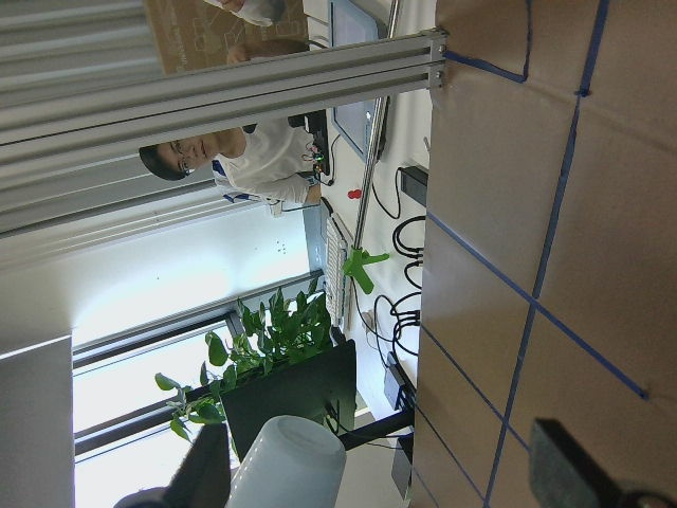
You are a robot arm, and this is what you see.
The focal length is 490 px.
Q1. Estimate the true distance between the spot at pixel (520, 192) and the spot at pixel (614, 148).
[A] 72 mm
[B] 134 mm
[C] 39 mm
A1. [B]

Q2. Estimate the true distance between the spot at pixel (268, 146) and the spot at pixel (250, 167).
[A] 50 mm
[B] 96 mm
[C] 186 mm
[D] 26 mm
A2. [B]

Q3. Estimate the true distance between the spot at pixel (650, 17) and the spot at pixel (544, 405).
[A] 769 mm
[B] 276 mm
[C] 461 mm
[D] 1285 mm
A3. [C]

Q4. How far does the spot at pixel (250, 167) lie from the point of view of this shot?
[A] 3261 mm
[B] 1667 mm
A4. [B]

Q5. Can you tell me whether the spot at pixel (544, 405) or the spot at pixel (614, 148) is closer to the camera?
[A] the spot at pixel (614, 148)
[B] the spot at pixel (544, 405)
A5. [A]

Q6. How far into the scene is the spot at pixel (268, 146), counting from the camera?
[A] 932 mm
[B] 1639 mm
[C] 530 mm
A6. [B]

